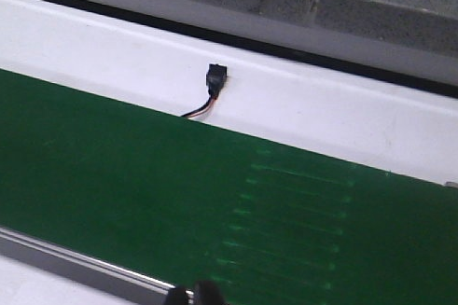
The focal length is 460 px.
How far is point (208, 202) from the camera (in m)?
0.353
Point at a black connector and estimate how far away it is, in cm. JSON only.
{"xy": [216, 73], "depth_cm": 50.1}
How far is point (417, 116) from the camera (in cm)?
47.5
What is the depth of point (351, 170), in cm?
36.2
